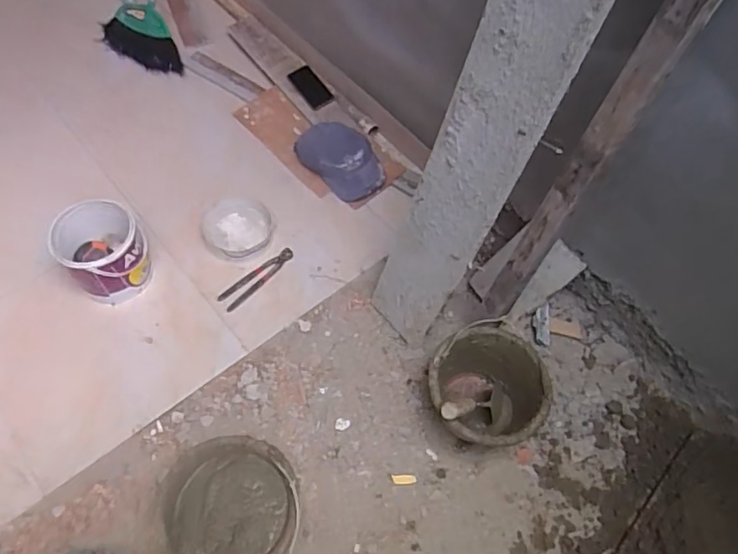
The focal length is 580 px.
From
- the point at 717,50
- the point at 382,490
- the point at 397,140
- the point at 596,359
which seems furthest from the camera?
the point at 397,140

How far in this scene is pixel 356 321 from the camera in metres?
1.353

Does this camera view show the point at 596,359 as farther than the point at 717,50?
Yes

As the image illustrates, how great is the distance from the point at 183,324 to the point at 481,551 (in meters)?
0.800

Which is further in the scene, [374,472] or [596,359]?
[596,359]

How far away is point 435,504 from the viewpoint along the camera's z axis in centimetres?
115.0

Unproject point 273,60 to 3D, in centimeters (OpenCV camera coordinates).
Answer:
(-27.5, -62.7, 166.3)

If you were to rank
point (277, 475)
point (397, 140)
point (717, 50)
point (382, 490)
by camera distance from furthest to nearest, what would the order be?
1. point (397, 140)
2. point (382, 490)
3. point (277, 475)
4. point (717, 50)

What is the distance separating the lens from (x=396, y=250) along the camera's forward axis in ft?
4.577

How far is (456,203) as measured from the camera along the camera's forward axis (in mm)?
1031

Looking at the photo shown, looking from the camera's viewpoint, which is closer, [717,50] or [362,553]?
[717,50]

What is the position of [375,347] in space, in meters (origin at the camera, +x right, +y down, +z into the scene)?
(0.015, 0.162, 1.329)

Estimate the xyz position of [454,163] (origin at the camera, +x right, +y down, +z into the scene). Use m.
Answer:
(0.150, -0.198, 1.002)

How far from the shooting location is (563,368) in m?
1.307

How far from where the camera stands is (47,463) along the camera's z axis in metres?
1.180

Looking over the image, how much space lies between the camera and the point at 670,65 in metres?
0.757

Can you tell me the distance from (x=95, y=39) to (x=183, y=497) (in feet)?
4.700

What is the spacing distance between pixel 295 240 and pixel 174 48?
0.738 metres

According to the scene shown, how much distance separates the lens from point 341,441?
120.6 cm

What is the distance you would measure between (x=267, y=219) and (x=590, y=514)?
987 mm

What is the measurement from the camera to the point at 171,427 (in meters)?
1.230

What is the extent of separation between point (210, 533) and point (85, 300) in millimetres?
674

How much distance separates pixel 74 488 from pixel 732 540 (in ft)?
4.180
